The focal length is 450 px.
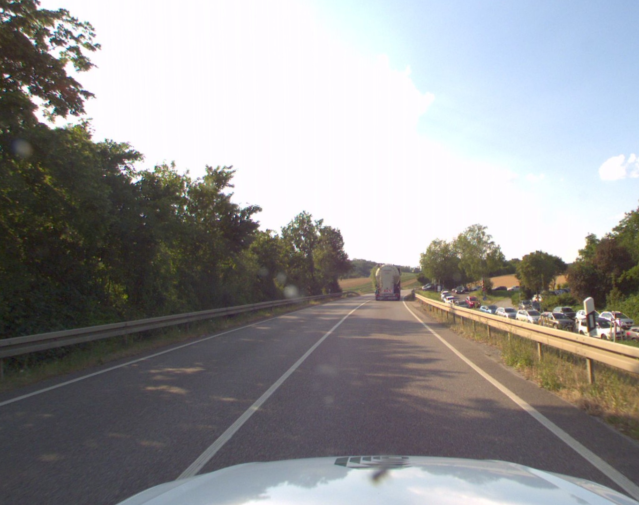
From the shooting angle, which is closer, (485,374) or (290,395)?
(290,395)

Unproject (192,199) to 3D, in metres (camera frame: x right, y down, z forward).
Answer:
(-6.25, -2.55, 24.01)

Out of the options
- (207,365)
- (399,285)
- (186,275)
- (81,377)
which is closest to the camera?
(81,377)

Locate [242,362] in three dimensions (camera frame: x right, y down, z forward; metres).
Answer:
(-1.60, 2.34, 9.80)

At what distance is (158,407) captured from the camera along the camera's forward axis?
622 cm

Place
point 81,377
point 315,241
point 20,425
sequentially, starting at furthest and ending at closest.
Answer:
point 315,241 → point 81,377 → point 20,425

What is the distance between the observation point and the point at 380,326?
719 inches

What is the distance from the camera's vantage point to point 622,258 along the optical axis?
4954 centimetres

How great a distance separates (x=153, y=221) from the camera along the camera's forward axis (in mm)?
17968

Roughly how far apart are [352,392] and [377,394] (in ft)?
1.32

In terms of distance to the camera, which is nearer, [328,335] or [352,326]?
[328,335]

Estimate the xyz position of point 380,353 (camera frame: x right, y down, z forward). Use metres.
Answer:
(1.49, 2.37, 10.50)

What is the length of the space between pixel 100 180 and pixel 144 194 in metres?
2.90

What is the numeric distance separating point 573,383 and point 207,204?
21708mm

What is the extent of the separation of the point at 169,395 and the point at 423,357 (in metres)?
5.58

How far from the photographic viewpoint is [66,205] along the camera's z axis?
12.5 metres

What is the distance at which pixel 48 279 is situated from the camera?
15.4m

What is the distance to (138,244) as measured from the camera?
1942 centimetres

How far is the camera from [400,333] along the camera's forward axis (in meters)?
15.3

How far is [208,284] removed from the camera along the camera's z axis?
26049 mm

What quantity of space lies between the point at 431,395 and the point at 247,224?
66.7 ft

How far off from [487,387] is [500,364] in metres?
2.22

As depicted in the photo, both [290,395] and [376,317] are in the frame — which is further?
[376,317]
